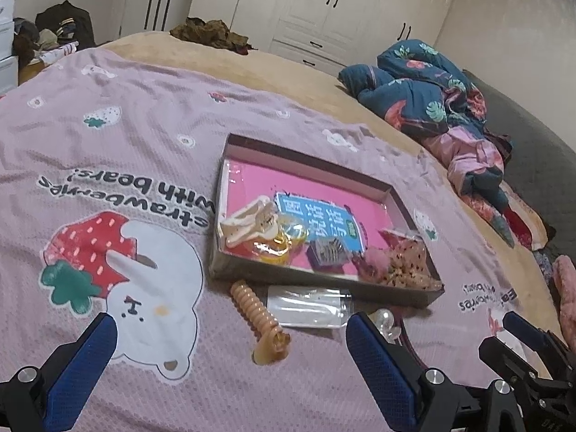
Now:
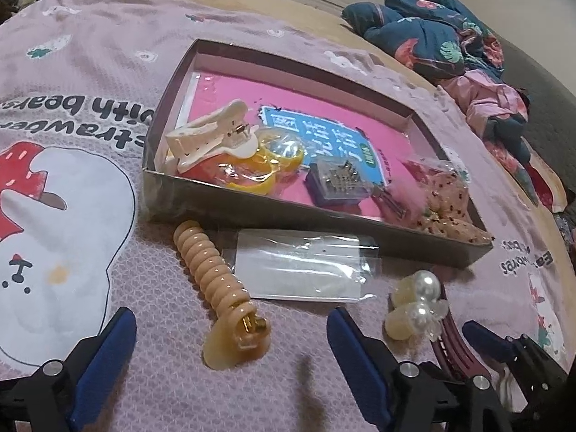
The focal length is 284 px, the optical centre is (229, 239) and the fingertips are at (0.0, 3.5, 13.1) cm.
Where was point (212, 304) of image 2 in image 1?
[258, 327]
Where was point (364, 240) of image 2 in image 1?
[343, 292]
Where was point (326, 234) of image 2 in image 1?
[320, 288]
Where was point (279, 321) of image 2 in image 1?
[293, 339]
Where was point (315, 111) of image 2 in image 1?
[314, 194]
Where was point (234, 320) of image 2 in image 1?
[272, 335]
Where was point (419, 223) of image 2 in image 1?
[384, 278]
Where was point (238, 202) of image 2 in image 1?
[268, 269]
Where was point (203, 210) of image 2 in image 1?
[249, 274]
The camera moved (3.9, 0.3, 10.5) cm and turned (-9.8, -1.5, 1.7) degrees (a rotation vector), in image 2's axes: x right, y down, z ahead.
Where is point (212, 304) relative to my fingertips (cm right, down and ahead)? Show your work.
In image 1: (258, 327)
Lens distortion: small
With the camera's turn undone = (258, 327) rotated by (9.8, 1.5, -1.7) degrees = (266, 275)
Disparity in x = 266 - 212 = 54 px
Pixels from centre = 266 - 229 = 37 px
Depth = (focal length * move right - pixels from centre * move ahead) / disparity = (284 * 3.9 - 37 * 10.5) / 54 = (1107.6 - 388.5) / 54 = 719.1 / 54 = 13.3 cm
Right of the camera = (x - centre x) * depth / focal length = (212 - 229) * 13.3 / 284 = -0.8 cm
Down from the camera = (y - centre y) * depth / focal length = (304 - 239) * 13.3 / 284 = 3.0 cm
From the fingertips = (right, down, depth) - fingertips = (-0.8, 3.0, 13.3) - (0.0, 3.5, 13.1) = (-0.8, -0.5, 0.2) cm
Between the fingers? yes
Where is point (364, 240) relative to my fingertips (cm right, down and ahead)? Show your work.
In image 1: (343, 292)
Lens distortion: too large to triangulate
Estimated depth ≈ 15.4 cm
Right of the camera ≈ 7.9 cm
Down from the camera ≈ 0.1 cm
From the fingertips = (right, down, depth) - fingertips = (7.9, 0.1, 15.4) - (0.0, 3.5, 13.1) = (7.9, -3.4, 2.3) cm
Between the fingers? no
